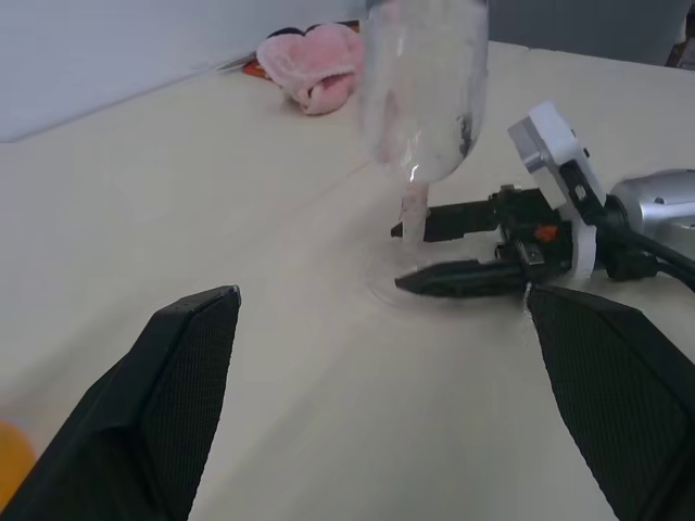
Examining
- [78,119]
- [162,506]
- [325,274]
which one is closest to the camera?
[162,506]

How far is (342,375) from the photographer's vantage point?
253 mm

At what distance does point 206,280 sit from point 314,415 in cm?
13.7

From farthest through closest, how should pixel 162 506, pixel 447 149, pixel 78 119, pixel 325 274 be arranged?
pixel 78 119
pixel 325 274
pixel 447 149
pixel 162 506

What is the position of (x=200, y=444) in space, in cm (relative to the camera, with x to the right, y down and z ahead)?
(-2.6, 3.3, 7.6)

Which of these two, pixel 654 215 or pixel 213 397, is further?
pixel 654 215

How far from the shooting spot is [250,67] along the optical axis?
2.125 ft

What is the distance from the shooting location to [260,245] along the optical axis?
0.34 m

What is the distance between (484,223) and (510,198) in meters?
0.03

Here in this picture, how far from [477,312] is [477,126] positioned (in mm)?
118

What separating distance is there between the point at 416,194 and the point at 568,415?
0.17 metres

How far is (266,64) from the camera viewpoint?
1.890 ft

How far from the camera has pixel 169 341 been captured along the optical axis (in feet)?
0.22

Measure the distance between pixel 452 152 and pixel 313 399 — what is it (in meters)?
0.15

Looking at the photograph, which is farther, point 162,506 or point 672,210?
point 672,210

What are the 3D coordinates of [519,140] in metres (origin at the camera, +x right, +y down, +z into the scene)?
(0.095, -0.068, 0.240)

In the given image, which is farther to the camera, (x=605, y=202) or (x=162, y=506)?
(x=605, y=202)

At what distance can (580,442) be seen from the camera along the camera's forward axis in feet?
0.27

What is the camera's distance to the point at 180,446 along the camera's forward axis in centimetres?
6.7

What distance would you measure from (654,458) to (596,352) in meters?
0.02

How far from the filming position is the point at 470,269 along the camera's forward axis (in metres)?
0.26

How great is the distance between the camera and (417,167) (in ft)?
0.74

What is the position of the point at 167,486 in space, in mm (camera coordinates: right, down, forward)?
(-27, 34, 63)
